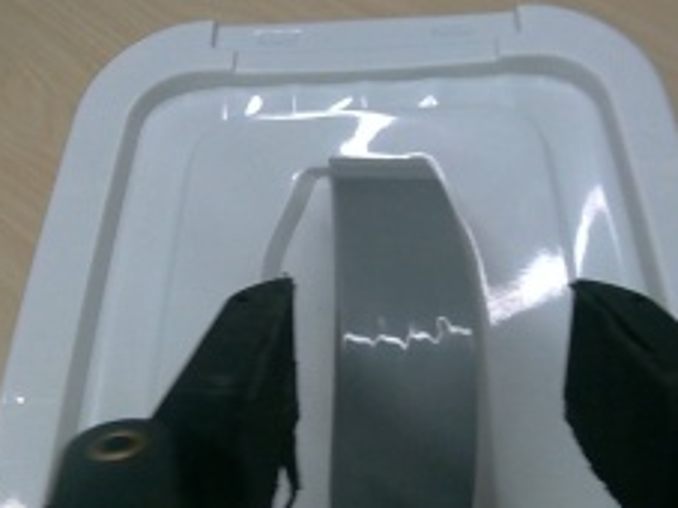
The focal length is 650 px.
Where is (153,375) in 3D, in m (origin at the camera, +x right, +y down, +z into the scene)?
(-0.080, 0.053, 0.285)

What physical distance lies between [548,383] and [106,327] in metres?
0.195

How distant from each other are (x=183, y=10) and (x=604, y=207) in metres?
0.277

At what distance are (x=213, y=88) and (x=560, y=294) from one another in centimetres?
20.7

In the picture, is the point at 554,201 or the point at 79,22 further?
the point at 79,22

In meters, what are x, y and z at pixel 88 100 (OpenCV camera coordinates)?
(-0.130, -0.080, 0.350)

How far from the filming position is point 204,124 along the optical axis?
0.345 m

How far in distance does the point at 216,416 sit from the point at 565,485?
0.219 metres

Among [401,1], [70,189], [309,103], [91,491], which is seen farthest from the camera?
[401,1]

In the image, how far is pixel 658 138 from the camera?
0.996ft

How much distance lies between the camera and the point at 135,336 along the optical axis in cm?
29.5

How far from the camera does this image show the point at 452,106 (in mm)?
335

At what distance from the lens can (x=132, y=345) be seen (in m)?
0.293

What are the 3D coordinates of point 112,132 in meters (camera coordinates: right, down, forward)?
(-0.113, -0.060, 0.335)

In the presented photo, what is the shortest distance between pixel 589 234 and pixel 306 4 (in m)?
0.225

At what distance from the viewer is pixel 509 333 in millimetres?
279

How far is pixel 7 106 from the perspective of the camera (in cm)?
38.7

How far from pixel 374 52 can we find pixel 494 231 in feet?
0.385

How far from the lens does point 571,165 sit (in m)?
0.312

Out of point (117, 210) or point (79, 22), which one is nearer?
point (117, 210)

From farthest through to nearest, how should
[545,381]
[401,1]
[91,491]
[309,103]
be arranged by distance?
[401,1]
[309,103]
[545,381]
[91,491]

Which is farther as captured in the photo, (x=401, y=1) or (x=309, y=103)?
(x=401, y=1)

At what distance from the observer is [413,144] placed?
12.84 inches
